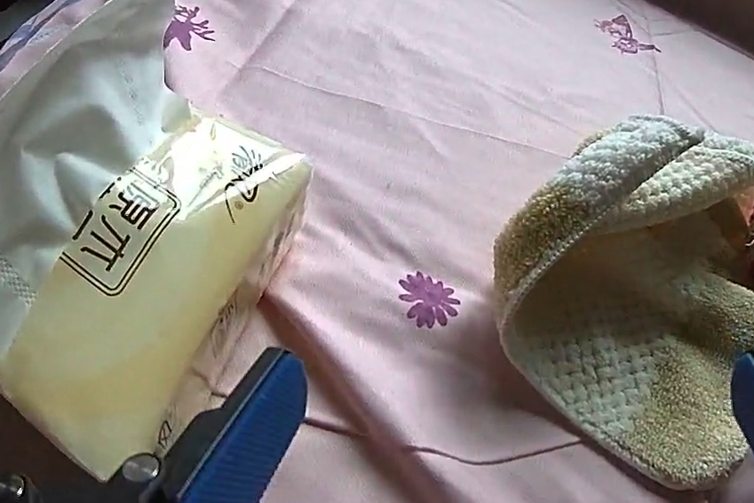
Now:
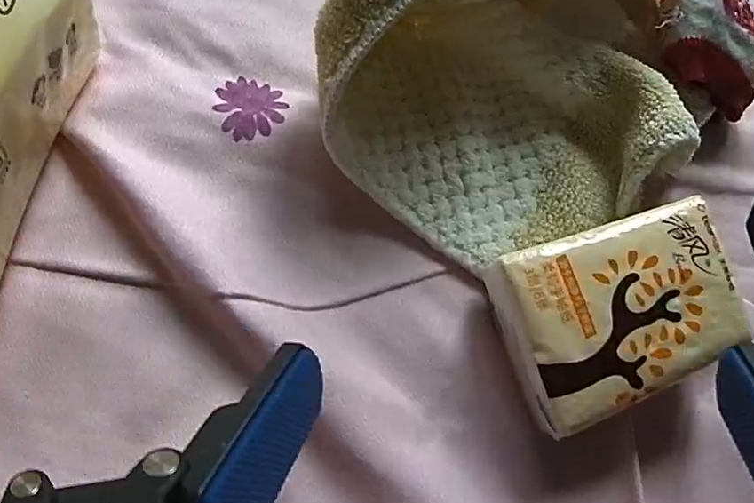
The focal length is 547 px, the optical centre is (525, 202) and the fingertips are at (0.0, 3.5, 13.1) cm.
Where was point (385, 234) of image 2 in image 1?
[536, 411]
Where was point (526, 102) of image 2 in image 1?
[646, 311]
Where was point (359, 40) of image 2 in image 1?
[537, 264]
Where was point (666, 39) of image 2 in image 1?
[753, 254]
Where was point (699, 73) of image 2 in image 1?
out of view
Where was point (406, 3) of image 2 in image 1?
[575, 239]
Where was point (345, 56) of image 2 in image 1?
[526, 275]
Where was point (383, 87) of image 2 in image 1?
[538, 295]
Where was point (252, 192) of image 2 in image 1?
[431, 369]
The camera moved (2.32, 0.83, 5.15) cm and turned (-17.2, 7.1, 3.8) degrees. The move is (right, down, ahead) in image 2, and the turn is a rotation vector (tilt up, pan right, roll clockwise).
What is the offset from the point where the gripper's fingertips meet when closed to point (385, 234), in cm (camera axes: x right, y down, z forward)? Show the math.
In image 1: (536, 411)
Lens distortion: small
Corrected for the turn = (536, 411) rotated by (17.2, -7.1, -3.8) degrees = (477, 239)
Shift in x = 477 − 385 = 92 px
Pixels from centre = 477 − 525 = -48 px
Depth = (focal length × move right − pixels from centre × move ahead) ÷ shift = (547 × 2.32 − (-48) × 5.15) ÷ 92 = (1269.04 − (-247.2)) ÷ 92 = 1516.24 ÷ 92 = 16.5 cm
Right of the camera = (x − centre x) × depth ÷ focal length = (385 − 525) × 16.5 ÷ 547 = -4.2 cm
Down from the camera = (y − centre y) × depth ÷ focal length = (234 − 202) × 16.5 ÷ 547 = 1.0 cm
Offset = (right, down, depth) − fingertips = (-4.2, 1.0, 16.5) − (0.0, 3.5, 13.1) = (-4.2, -2.5, 3.4) cm
Between the fingers? no
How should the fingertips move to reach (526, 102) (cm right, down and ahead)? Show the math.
In image 1: (646, 311)
Lens distortion: too large to triangulate
Depth by eye ≈ 18.7 cm
Right of the camera = (x − centre x) × depth ÷ focal length = (526 − 525) × 18.7 ÷ 547 = 0.0 cm
Down from the camera = (y − centre y) × depth ÷ focal length = (102 − 202) × 18.7 ÷ 547 = -3.4 cm
Offset = (right, down, depth) − fingertips = (0.0, -3.4, 18.7) − (0.0, 3.5, 13.1) = (0.0, -6.9, 5.6) cm
Between the fingers? no
